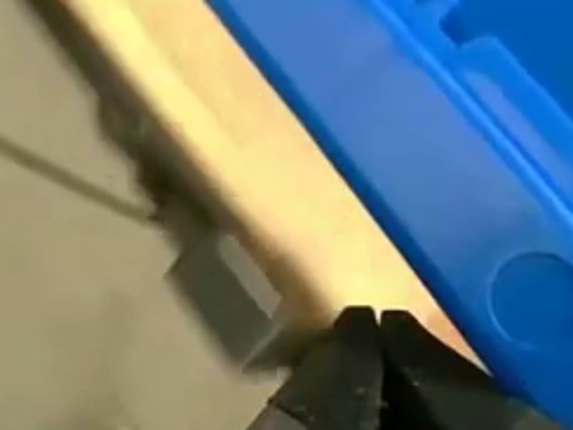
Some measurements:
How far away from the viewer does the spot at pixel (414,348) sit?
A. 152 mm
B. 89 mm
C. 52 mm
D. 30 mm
B.

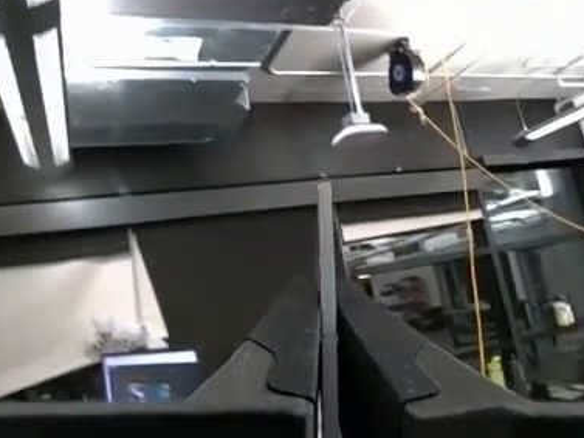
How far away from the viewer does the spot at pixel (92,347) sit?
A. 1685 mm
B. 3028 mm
B.

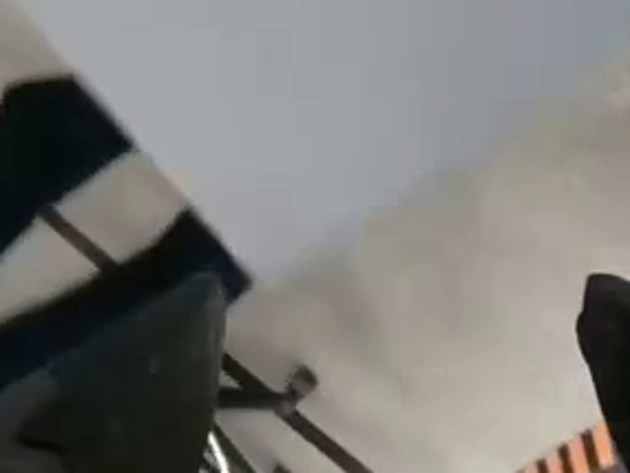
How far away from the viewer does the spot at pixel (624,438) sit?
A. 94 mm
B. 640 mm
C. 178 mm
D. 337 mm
A.

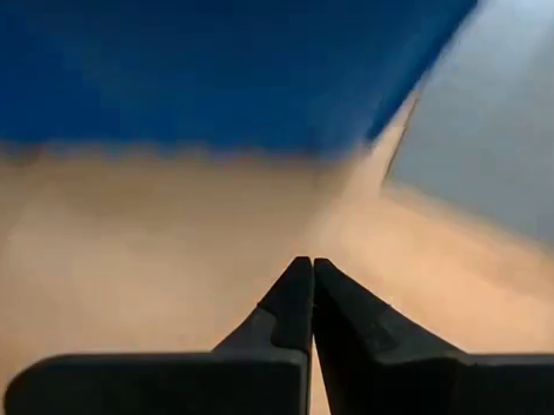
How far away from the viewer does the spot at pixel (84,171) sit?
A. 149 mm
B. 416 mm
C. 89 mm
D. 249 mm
D.

